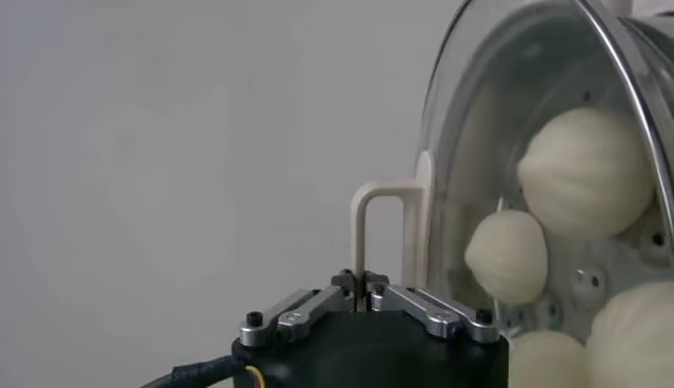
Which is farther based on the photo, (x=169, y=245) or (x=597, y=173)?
(x=169, y=245)

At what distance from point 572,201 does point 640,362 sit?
9.9 cm

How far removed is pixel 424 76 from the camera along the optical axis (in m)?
0.492

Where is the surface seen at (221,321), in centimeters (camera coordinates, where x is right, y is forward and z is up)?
(-19.4, 56.3, -20.2)

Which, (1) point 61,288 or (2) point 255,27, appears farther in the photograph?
(1) point 61,288

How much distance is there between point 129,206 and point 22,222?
0.575 feet

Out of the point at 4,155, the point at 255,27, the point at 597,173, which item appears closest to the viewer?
the point at 597,173

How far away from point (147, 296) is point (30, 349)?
8.99 inches

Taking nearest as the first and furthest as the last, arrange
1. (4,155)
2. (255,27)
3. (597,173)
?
(597,173) → (255,27) → (4,155)

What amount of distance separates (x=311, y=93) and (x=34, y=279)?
0.540m

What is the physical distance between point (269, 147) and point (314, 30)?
17.6 centimetres

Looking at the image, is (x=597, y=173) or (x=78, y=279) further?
(x=78, y=279)

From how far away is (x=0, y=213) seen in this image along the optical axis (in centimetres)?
53.9

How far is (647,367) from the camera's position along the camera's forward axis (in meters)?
0.131

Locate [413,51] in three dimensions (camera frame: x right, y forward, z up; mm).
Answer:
(103, 487, 206)

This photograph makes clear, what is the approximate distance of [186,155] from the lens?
520mm

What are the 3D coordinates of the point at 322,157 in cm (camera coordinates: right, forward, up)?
(-2.6, 51.3, 5.9)

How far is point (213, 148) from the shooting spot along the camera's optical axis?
0.517 meters

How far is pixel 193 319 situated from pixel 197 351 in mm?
57

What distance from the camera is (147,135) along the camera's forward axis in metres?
0.516

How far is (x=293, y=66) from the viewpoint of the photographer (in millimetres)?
490

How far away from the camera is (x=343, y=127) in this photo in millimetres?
506

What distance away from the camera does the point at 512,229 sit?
27.8 centimetres
